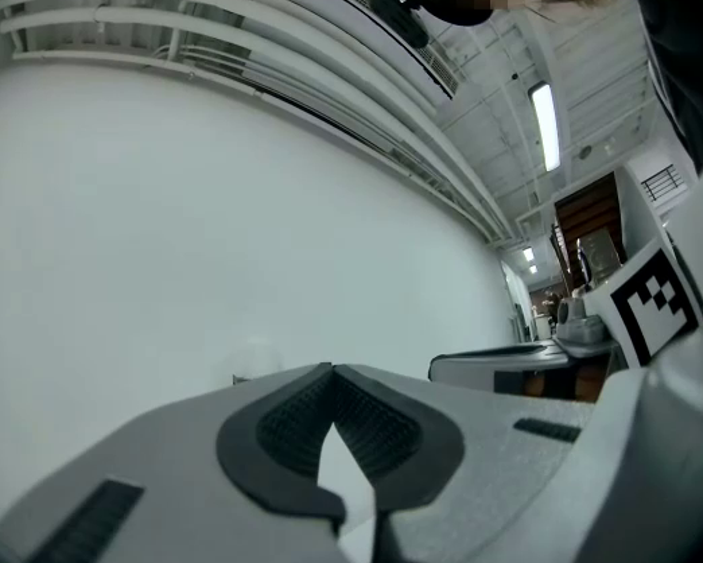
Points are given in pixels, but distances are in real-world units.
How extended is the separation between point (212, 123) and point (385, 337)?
52.88 inches

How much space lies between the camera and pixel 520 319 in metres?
3.039

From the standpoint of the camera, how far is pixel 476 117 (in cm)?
152.6

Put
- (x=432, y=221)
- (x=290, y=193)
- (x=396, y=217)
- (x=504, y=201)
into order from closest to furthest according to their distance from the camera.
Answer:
(x=290, y=193) < (x=396, y=217) < (x=432, y=221) < (x=504, y=201)

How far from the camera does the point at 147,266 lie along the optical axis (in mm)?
433

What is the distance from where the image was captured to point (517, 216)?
9.972 feet

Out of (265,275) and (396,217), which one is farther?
(396,217)

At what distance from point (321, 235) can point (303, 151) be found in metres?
0.546

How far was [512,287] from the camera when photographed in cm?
372.6

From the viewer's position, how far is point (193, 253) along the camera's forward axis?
0.533 m

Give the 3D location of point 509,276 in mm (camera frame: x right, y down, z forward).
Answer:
(3424, -68, 3854)

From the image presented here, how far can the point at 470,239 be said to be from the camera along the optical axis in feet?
8.446

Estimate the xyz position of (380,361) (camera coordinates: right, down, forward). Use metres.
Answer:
(0.136, 0.369, 0.905)

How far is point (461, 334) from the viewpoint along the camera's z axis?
60.63 inches

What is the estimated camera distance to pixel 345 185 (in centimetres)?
113.4

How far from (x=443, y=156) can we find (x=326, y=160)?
1.236 m

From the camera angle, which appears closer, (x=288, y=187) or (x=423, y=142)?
(x=288, y=187)

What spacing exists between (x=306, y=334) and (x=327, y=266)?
311 mm

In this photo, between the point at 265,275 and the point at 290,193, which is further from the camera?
the point at 290,193

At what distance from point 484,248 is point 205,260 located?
11.860 feet

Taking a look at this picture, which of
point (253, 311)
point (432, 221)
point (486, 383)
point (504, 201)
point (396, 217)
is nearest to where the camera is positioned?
point (486, 383)

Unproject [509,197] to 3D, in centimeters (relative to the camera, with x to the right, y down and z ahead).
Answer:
(247.6, -126.2, 260.6)

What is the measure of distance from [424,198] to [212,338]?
2.070 metres
